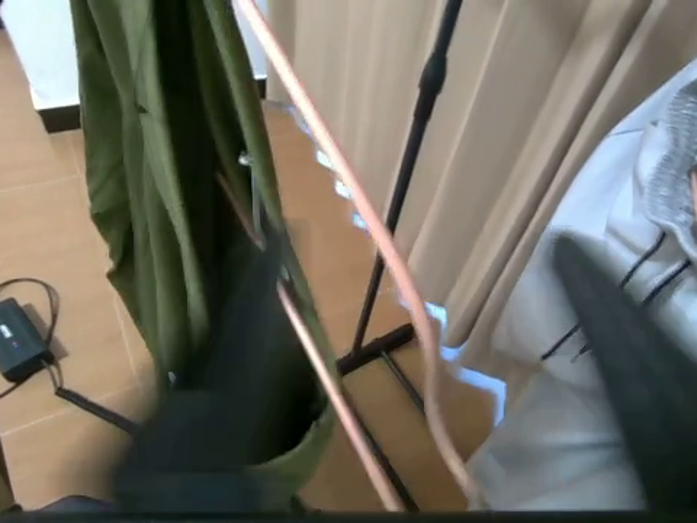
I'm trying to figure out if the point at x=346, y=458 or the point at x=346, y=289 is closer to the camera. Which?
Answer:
The point at x=346, y=458.
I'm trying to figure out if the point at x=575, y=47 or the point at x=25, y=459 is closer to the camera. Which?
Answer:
The point at x=575, y=47.
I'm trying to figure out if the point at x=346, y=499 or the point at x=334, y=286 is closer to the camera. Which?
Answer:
The point at x=346, y=499.
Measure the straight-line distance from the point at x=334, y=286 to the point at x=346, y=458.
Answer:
486 millimetres.
